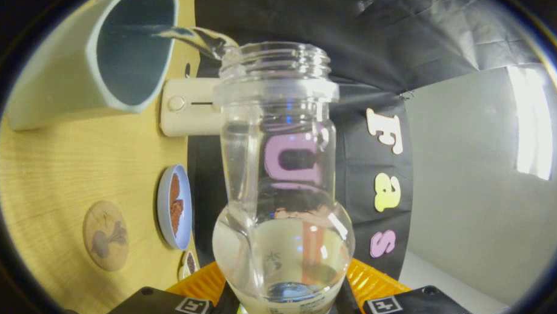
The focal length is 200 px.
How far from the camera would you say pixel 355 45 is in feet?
2.388

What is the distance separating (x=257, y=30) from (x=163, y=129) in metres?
0.556

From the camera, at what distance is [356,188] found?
39.55 inches

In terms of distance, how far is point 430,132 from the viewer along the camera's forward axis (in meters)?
1.339

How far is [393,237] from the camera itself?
102.3 cm

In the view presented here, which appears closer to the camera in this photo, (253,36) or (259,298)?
(259,298)

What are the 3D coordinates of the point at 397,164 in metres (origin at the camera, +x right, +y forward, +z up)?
(0.816, 1.191, -0.046)

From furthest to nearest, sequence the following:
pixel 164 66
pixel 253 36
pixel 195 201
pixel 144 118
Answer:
pixel 195 201
pixel 253 36
pixel 144 118
pixel 164 66

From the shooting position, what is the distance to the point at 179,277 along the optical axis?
30.5 centimetres

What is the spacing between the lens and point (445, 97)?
1111 mm

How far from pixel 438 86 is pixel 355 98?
2.875 ft

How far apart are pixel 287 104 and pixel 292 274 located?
7.1 centimetres

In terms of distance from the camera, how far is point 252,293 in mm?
65

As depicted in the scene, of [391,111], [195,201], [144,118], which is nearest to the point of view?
[144,118]

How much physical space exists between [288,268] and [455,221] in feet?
6.013

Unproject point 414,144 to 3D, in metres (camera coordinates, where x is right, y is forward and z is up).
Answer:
(1.268, 1.560, 0.162)

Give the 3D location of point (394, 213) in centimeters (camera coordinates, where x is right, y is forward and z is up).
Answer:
(74.9, 107.6, -40.5)

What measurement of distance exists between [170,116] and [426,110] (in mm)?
1843

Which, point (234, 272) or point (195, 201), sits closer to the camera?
point (234, 272)

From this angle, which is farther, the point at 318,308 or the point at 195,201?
the point at 195,201

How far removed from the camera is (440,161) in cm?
125.8

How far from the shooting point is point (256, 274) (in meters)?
0.066

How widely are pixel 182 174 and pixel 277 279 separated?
430 mm
